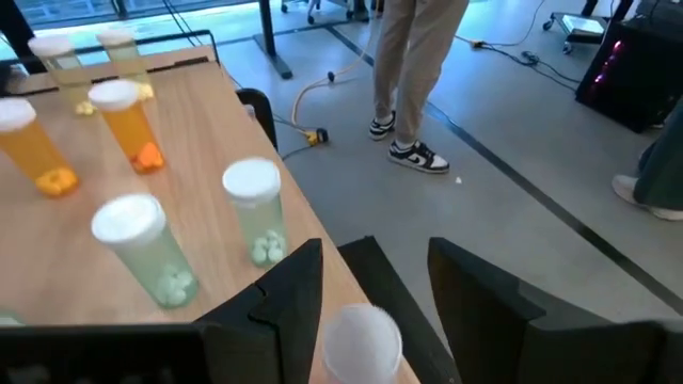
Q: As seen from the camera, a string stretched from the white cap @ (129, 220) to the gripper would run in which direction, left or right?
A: Right.
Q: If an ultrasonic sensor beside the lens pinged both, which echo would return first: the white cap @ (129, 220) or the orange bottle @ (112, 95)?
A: The white cap.
